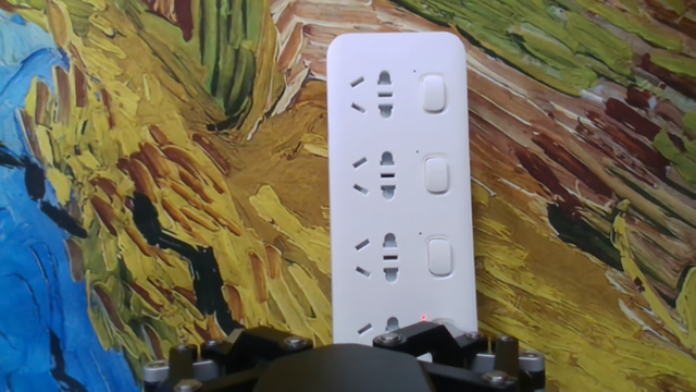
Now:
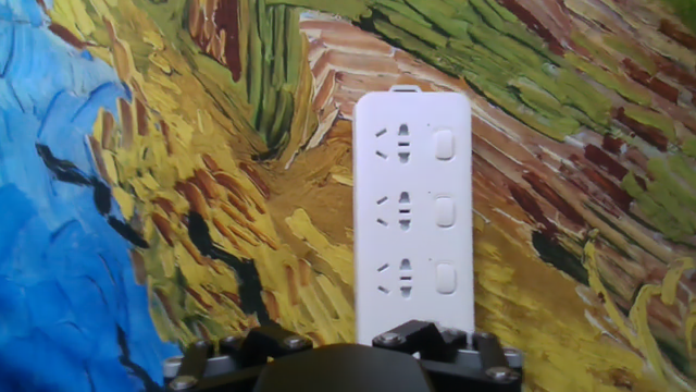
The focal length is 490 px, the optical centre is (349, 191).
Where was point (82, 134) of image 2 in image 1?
[12, 108]
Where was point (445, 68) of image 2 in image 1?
[433, 16]
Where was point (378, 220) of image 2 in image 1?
[356, 187]
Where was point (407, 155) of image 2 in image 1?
[389, 108]
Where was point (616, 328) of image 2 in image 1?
[660, 323]
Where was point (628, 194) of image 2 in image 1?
[662, 156]
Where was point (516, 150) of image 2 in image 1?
[522, 108]
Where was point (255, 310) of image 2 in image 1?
[214, 310]
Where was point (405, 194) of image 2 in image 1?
[387, 154]
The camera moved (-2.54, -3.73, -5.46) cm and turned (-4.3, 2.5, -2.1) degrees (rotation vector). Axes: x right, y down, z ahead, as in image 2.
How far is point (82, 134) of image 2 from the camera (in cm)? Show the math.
Match in image 1: (12, 108)
Lens distortion: small
Without the rotation = (12, 108) rotated by (4.3, -2.5, 2.1) degrees = (-23, 53)
Disparity in x = -23 - 82 = -105 px
Pixels from centre = -23 - 349 = -372 px
Depth = (focal length * move right - pixels from centre * move ahead) / disparity = (490 * (-2.54) - (-372) * (-5.46)) / (-105) = (-1244.6 - 2031.12) / (-105) = -3275.72 / (-105) = 31.2 cm
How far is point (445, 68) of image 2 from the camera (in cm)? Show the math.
Match in image 1: (433, 16)
Lens distortion: small
Without the rotation = (433, 16) rotated by (4.3, -2.5, 2.1) degrees = (420, -22)
Disparity in y = -22 - 68 = -90 px
Pixels from centre = -22 - 191 = -213 px
Depth = (focal length * move down - pixels from centre * move ahead) / disparity = (490 * (-3.73) - (-213) * (-5.46)) / (-90) = (-1827.7 - 1162.98) / (-90) = -2990.68 / (-90) = 33.2 cm
